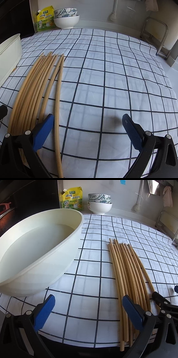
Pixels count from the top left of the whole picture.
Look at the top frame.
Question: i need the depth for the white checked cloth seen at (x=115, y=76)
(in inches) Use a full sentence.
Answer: Relative to the camera, the white checked cloth seen at (x=115, y=76) sits at a depth of 6.4 inches.

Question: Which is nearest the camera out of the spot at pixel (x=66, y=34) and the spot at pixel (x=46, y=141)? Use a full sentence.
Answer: Of the spot at pixel (x=66, y=34) and the spot at pixel (x=46, y=141), nearest the camera position is the spot at pixel (x=46, y=141).

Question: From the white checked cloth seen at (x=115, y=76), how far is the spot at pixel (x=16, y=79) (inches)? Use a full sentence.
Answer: The distance separating the white checked cloth seen at (x=115, y=76) and the spot at pixel (x=16, y=79) is roughly 9.1 inches.

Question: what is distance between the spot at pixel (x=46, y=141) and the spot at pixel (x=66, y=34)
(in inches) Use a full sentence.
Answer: The direct distance between the spot at pixel (x=46, y=141) and the spot at pixel (x=66, y=34) works out to 13.8 inches.

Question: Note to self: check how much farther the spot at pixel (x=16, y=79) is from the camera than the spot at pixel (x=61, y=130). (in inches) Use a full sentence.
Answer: The distance from the camera to the spot at pixel (x=16, y=79) exceeds that to the spot at pixel (x=61, y=130) by 1.9 inches.

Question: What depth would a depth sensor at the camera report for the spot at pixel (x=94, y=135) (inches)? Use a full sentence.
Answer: The spot at pixel (x=94, y=135) has a depth from the camera of 4.0 inches.

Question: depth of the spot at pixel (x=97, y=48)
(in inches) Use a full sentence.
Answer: The estimated depth of the spot at pixel (x=97, y=48) from the camera is 8.9 inches.

